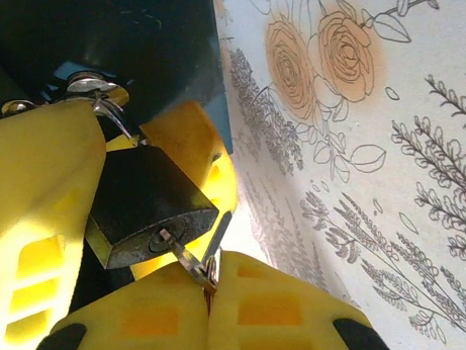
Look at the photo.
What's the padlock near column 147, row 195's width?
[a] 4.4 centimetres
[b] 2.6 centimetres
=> b
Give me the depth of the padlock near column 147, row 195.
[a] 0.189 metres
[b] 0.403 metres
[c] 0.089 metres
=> c
